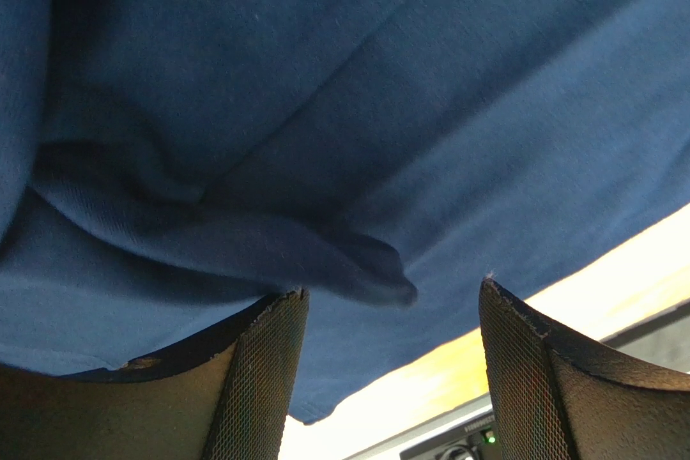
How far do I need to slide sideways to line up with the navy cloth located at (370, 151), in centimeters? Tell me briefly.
Estimate: 0.7 cm left.
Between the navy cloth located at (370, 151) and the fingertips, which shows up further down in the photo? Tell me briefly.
In the photo, the fingertips appear further down.
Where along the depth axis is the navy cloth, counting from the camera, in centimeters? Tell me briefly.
Somewhere near 12.8 cm.
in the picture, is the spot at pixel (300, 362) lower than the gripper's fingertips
Yes.
